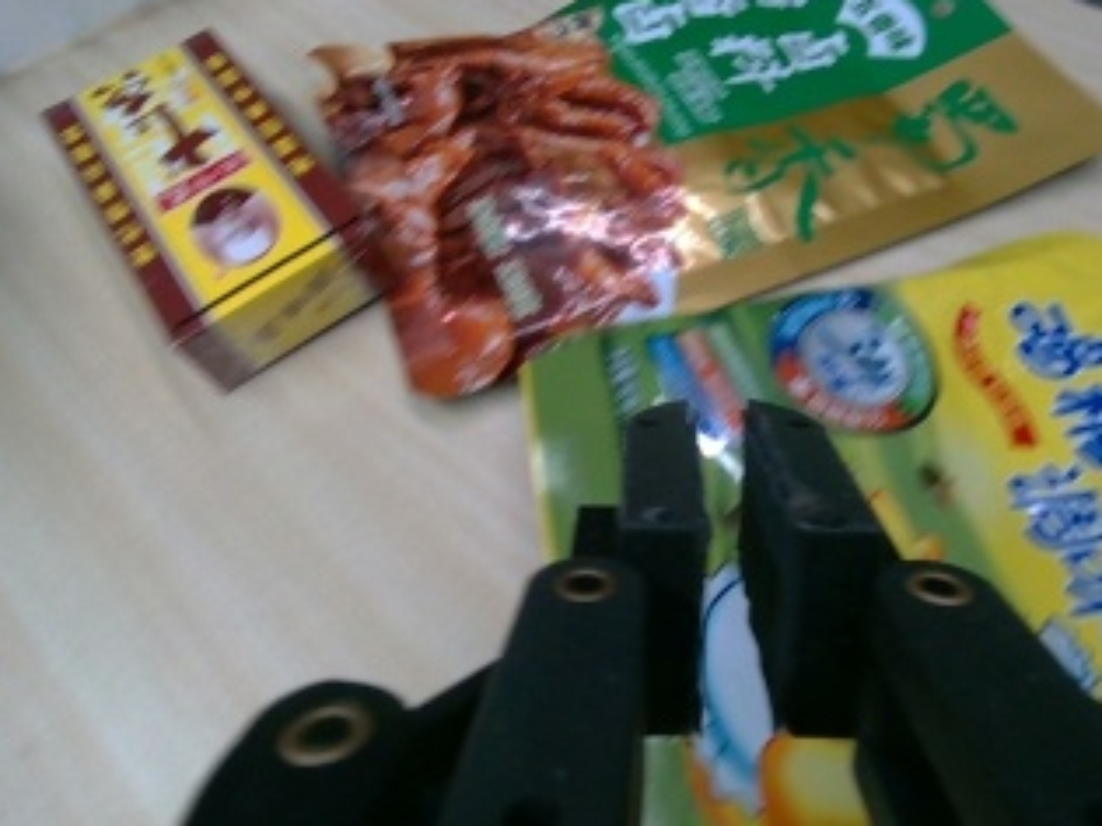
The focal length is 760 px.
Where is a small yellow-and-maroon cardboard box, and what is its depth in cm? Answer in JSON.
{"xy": [236, 222], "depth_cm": 20.5}
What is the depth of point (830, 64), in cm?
26.2
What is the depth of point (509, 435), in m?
0.196
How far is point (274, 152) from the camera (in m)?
0.218
